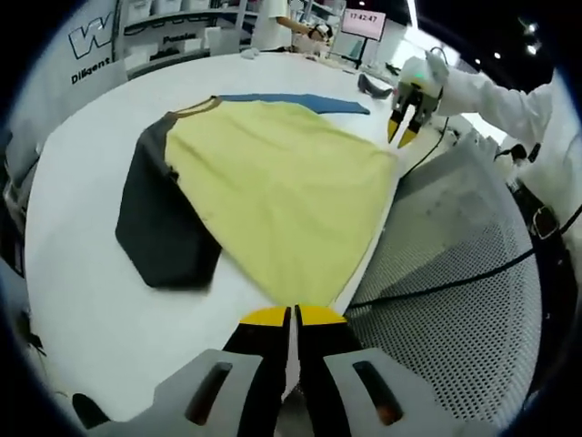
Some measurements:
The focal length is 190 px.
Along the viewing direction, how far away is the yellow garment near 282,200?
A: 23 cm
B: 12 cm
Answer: A: 23 cm
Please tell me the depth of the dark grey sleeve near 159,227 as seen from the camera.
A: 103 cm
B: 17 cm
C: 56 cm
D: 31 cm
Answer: B: 17 cm
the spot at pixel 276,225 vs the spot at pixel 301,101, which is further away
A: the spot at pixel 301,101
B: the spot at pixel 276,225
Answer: A: the spot at pixel 301,101
